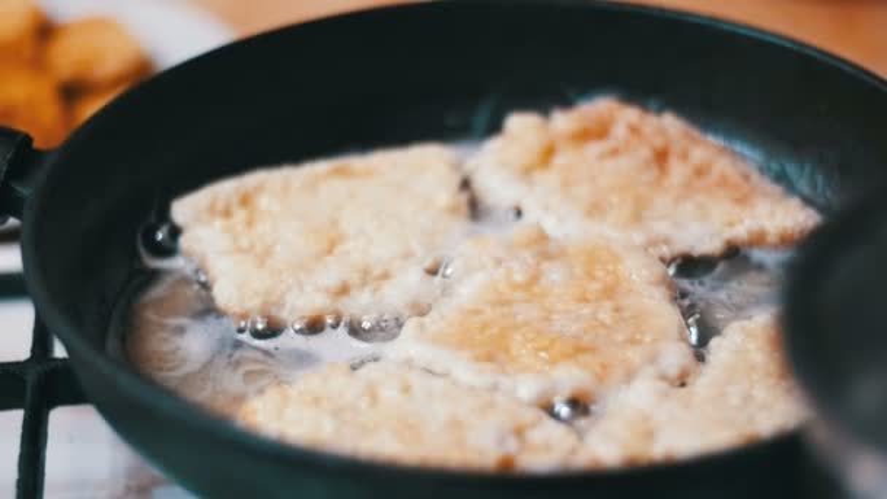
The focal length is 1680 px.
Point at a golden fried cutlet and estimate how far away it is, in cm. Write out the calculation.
Position in the image: (635, 181)
Edges: (474, 155), (816, 219)
Size in pixels = sqrt((816 - 474)^2 + (219 - 155)^2) = 348 px
Physical size: about 10.5 cm
Depth = focal length * physical size / size in pixels = 1680 * 10.5 / 348 = 50.7 cm
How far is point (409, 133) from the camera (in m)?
0.561
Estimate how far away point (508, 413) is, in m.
0.413
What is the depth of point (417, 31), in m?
0.553
